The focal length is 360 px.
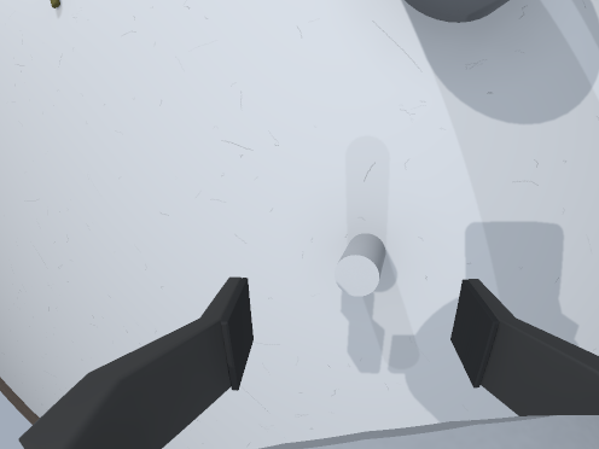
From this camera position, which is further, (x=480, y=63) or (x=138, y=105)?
(x=138, y=105)

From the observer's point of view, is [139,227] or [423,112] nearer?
[423,112]

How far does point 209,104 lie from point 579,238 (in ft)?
0.724

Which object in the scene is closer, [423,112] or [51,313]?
[423,112]

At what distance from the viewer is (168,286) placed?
247 mm

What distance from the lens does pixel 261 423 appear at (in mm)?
262

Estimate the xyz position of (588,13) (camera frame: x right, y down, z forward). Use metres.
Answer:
(0.143, -0.111, 0.117)

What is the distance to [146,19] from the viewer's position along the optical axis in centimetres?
19.4

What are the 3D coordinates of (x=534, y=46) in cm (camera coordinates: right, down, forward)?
(11.3, -9.0, 13.4)

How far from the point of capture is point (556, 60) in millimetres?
132

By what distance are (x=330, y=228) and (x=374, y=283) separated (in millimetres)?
46

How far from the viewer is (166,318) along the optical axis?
25.8 centimetres

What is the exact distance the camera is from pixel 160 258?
0.242 meters

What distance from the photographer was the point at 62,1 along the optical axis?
0.693ft

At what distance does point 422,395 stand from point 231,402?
0.152 meters

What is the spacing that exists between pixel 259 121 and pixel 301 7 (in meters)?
0.066

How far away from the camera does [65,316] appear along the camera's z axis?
1.029 feet

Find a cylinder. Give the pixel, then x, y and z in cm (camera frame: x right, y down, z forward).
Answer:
(360, 266), at (2.8, 1.9, 16.1)
